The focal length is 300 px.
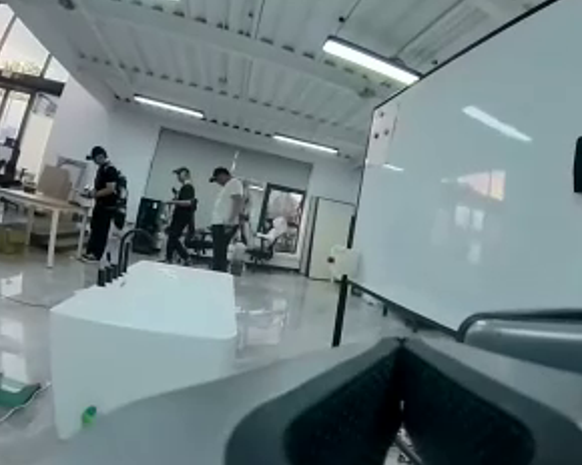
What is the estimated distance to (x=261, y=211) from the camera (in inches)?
212.89

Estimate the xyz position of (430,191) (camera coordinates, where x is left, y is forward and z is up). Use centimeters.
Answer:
(-41.4, 84.0, 12.3)

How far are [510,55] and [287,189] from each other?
492.0cm

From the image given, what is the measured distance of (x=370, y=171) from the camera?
1299 mm

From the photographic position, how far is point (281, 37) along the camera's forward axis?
2730 mm

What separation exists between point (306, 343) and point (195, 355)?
5.630ft

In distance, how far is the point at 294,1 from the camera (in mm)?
2162

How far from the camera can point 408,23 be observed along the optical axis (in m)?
2.00

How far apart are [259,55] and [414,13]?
1.61 metres

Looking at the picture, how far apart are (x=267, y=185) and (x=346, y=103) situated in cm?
205.6

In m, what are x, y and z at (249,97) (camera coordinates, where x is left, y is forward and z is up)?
(0.709, 4.547, 2.035)

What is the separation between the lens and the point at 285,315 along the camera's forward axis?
348.0cm

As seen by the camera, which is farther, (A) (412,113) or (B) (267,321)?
(B) (267,321)

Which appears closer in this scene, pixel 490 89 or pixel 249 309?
pixel 490 89

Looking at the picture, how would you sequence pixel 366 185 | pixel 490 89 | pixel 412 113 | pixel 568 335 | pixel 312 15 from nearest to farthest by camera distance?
pixel 568 335, pixel 490 89, pixel 412 113, pixel 366 185, pixel 312 15

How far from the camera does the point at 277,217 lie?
5428 millimetres

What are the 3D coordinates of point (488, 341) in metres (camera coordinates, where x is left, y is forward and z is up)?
(-0.071, 0.095, -0.044)

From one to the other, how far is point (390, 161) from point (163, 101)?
4.75m

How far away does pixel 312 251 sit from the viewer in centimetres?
542.3

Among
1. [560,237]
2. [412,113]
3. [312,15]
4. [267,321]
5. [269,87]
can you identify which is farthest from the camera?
[269,87]

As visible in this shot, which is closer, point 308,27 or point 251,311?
point 308,27

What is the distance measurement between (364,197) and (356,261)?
291 mm

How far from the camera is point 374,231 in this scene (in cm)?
117.4
